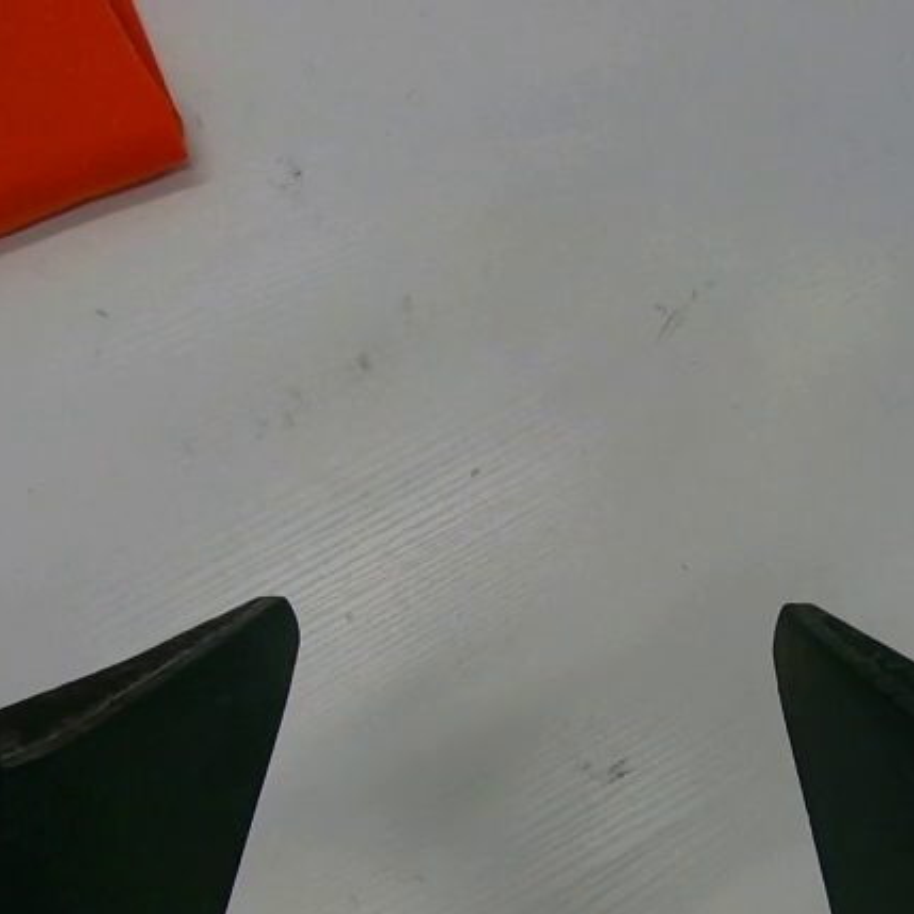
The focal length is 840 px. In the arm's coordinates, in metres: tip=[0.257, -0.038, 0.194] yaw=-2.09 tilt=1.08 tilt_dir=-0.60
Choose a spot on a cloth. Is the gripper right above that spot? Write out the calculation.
Cloth: at (30, 105)
Where the gripper would land: (486, 654)
Gap right in the image ≈ -0.172 m
Gap up in the image ≈ 0.194 m
Image right, in the arm's axes = (cos(yaw), sin(yaw)) = (cos(-2.09), sin(-2.09)) = (-0.496, -0.868)
Image up, in the arm's axes = (-sin(yaw), cos(yaw)) = (0.868, -0.496)
Move = gap right * image right + gap up * image up = -0.172 * (-0.496, -0.868) + 0.194 * (0.868, -0.496) = (0.254, 0.053) m
New position = tip + move = (0.257, -0.038) + (0.254, 0.053) = (0.511, 0.015) m
Length of the move = sqrt(0.254^2 + 0.053^2) = 0.259 m
Lined up (within 0.02 m)? 0.259 >= 0.02, so no
